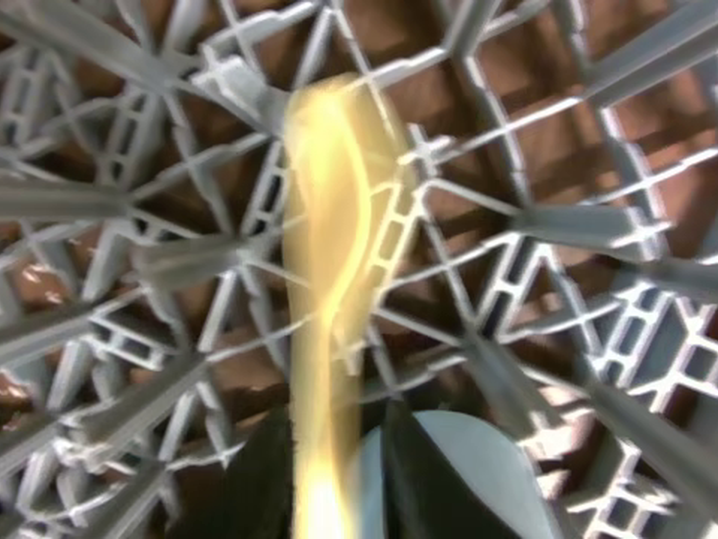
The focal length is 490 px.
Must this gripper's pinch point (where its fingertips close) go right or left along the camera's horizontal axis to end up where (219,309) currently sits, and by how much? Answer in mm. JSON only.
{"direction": "left", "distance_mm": 52}

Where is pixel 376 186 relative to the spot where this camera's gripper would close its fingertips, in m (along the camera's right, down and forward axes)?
(0.012, -0.064, 0.082)

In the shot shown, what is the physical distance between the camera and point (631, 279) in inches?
7.43

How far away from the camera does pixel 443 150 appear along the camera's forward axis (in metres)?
0.188

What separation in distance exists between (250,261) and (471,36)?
0.386 ft

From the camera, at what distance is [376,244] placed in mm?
182

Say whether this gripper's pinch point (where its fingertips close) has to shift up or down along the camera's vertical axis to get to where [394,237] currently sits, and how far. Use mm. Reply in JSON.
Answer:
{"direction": "up", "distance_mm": 47}

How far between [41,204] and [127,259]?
57 millimetres

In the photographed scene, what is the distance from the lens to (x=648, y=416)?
0.166 m

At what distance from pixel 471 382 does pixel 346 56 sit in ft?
0.455

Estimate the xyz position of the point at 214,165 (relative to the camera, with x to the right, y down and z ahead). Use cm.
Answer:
(-5.8, -4.2, 19.3)

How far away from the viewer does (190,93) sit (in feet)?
0.628

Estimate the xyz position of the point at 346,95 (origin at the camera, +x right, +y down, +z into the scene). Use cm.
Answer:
(-0.5, -6.5, 18.0)

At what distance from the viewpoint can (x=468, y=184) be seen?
7.50 inches

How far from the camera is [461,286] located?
0.194 meters

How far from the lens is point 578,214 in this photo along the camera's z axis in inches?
5.93

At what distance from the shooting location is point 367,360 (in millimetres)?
196

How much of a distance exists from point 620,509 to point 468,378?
0.080 metres

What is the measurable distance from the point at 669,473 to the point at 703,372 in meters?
0.065

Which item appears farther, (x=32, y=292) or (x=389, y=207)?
(x=32, y=292)

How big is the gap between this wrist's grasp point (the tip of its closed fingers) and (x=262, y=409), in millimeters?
126

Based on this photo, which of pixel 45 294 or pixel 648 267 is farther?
pixel 45 294

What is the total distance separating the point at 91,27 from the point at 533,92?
0.505ft

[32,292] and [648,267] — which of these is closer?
[648,267]

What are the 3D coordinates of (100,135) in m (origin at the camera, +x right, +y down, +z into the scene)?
(-0.108, -0.056, 0.195)
